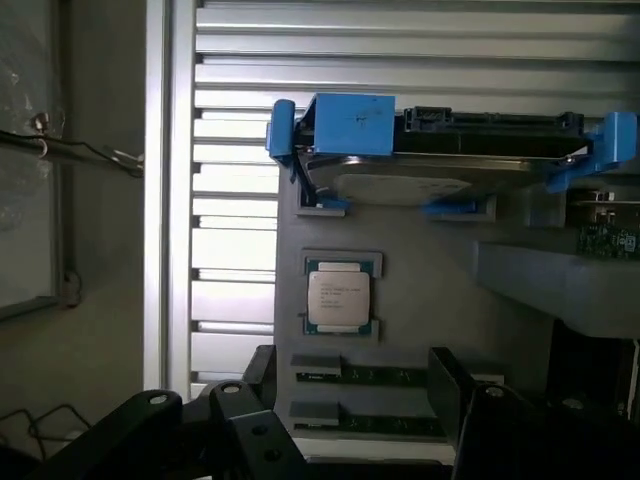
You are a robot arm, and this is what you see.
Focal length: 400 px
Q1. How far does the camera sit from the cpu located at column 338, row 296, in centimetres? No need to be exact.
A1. Depth: 27 centimetres.

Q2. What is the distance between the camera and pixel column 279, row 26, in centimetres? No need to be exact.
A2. Roughly 28 centimetres.

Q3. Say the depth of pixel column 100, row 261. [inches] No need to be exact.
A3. Its depth is about 44 inches.

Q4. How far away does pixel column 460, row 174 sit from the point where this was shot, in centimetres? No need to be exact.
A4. Close to 15 centimetres.

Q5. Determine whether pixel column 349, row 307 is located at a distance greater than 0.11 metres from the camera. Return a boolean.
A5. True

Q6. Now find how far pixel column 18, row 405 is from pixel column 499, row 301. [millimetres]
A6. 1446 millimetres

